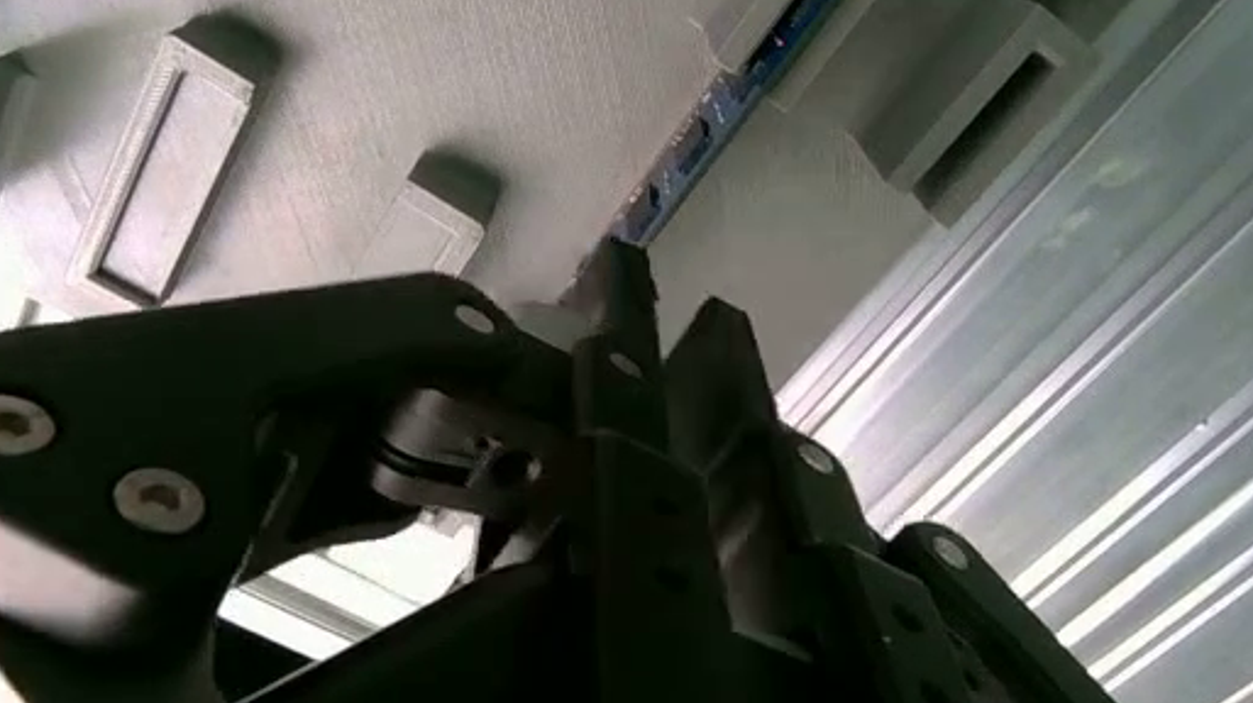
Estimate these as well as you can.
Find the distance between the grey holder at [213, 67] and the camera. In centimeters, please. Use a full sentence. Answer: The grey holder at [213, 67] is at a depth of 16.7 cm.
